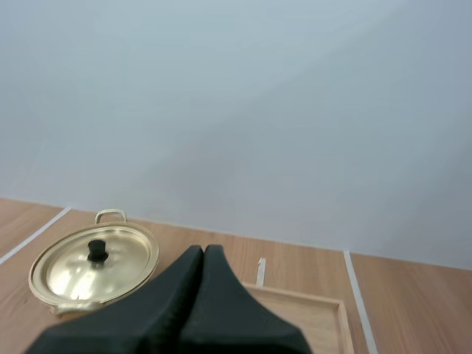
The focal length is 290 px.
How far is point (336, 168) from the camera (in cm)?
50.2
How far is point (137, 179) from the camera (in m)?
0.586
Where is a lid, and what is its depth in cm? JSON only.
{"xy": [100, 262], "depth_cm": 40.5}
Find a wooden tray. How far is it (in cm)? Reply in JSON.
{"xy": [320, 316], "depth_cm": 42.5}
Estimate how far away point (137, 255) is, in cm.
43.1
